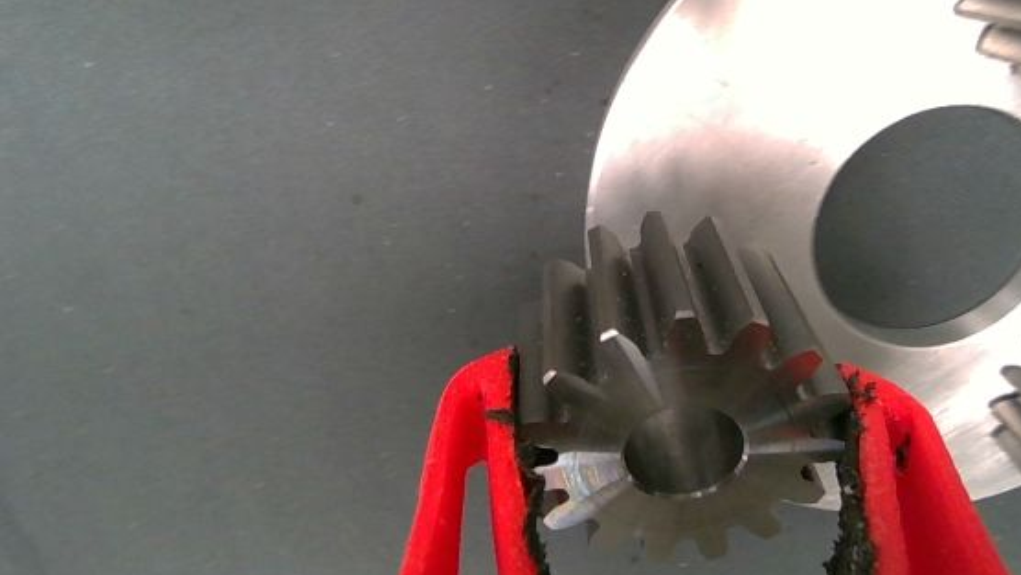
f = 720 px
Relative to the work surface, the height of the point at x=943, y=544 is 0.08 m.
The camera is 0.14 m above the work surface.
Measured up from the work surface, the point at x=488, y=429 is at 0.07 m.
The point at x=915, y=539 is 0.08 m above the work surface.
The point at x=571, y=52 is 0.00 m above the work surface.
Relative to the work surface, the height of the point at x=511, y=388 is 0.06 m.
